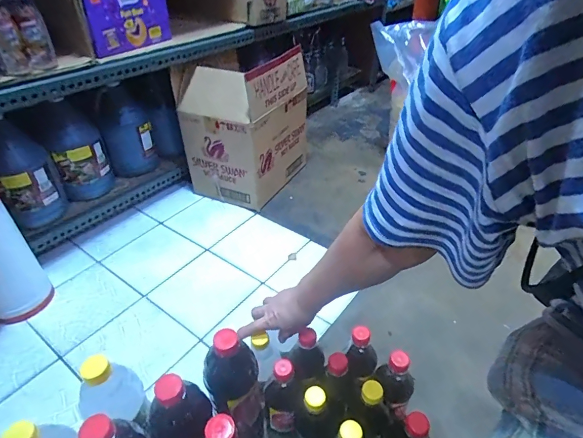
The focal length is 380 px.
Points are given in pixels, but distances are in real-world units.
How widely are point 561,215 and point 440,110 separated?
9.6 centimetres

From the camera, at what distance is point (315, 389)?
53.4 cm

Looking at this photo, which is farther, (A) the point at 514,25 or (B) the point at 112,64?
(B) the point at 112,64

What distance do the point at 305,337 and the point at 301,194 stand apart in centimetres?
68.2

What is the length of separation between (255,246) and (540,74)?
92.5 centimetres

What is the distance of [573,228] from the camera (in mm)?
188

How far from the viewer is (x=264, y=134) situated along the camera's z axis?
105.5 centimetres

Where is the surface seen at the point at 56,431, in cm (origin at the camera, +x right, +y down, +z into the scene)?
(-27.7, 25.0, 44.2)

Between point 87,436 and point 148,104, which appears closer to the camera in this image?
point 87,436

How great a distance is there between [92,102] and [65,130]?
0.319 ft

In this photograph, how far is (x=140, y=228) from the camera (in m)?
1.119

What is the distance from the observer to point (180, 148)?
1.265 m

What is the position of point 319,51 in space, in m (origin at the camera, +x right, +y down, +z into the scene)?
(0.124, -0.754, 1.692)

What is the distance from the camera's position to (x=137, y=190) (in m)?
1.154

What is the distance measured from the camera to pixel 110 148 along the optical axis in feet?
3.415

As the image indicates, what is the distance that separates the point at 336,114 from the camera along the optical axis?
1778 millimetres

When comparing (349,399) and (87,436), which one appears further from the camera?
(349,399)

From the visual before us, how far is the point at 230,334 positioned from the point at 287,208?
2.360 feet

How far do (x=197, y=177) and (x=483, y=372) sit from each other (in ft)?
2.986

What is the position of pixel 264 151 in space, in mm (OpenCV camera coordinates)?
(-78, -194, 1075)

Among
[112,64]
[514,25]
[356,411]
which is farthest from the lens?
[112,64]

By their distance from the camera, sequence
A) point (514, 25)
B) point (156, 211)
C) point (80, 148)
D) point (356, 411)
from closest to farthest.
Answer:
point (514, 25) → point (356, 411) → point (80, 148) → point (156, 211)

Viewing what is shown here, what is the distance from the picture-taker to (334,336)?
79.5cm
